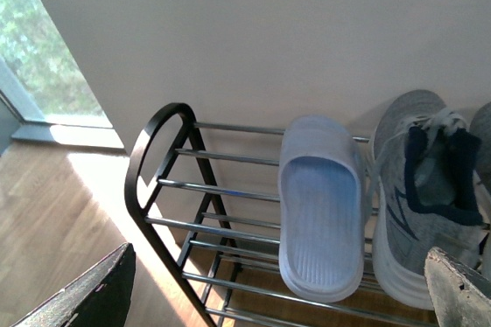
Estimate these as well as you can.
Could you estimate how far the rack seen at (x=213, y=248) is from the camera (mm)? 603
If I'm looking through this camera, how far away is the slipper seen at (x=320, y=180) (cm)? 40.9
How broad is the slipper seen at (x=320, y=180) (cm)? 8.5
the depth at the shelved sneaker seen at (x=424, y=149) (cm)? 31.5
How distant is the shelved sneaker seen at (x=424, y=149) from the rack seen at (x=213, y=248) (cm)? 39.2
